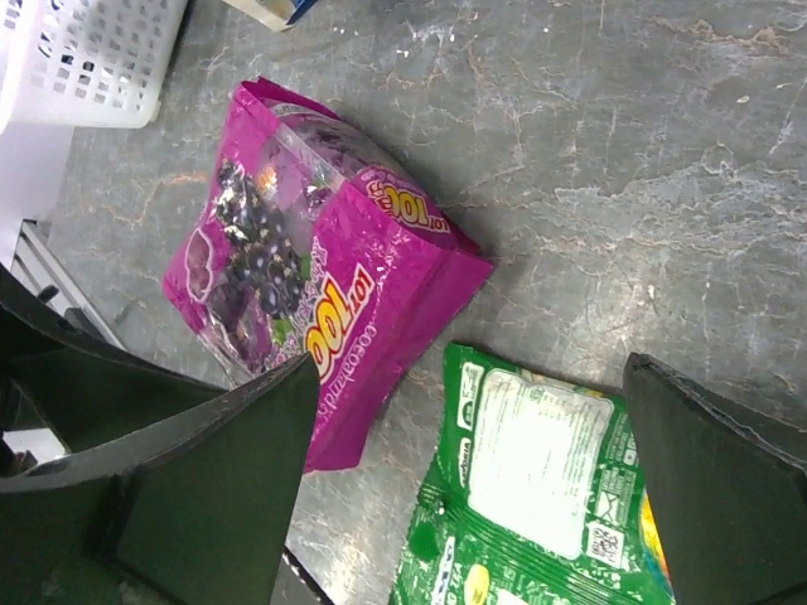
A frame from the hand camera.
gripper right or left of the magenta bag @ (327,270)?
right
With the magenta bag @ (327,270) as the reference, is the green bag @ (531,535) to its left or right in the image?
right
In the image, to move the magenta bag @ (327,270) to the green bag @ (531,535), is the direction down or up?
down
